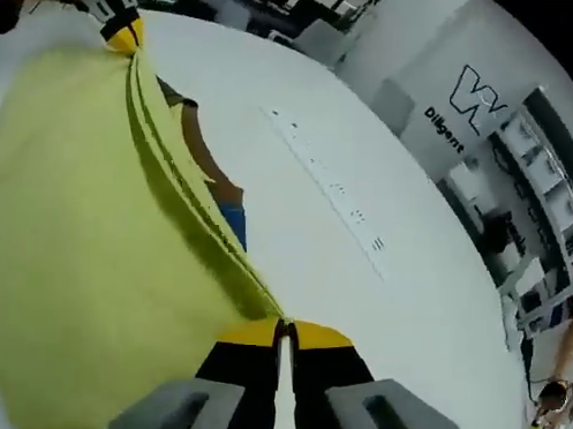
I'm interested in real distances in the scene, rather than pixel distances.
Calculate the distance from the spot at column 181, row 258 to the spot at column 242, row 393. No need to be exact.
100 millimeters
Calculate the distance from the spot at column 375, row 30 to the spot at column 389, row 354. No need to be exact.
2593 millimeters
Calculate the distance from the spot at column 431, row 137 to the spot at column 251, row 129. No need to be exact.
2351 millimeters
Tell me how far into the scene the spot at column 363, row 68 sits, measured from the camera. No need to be exact.
1957 millimeters
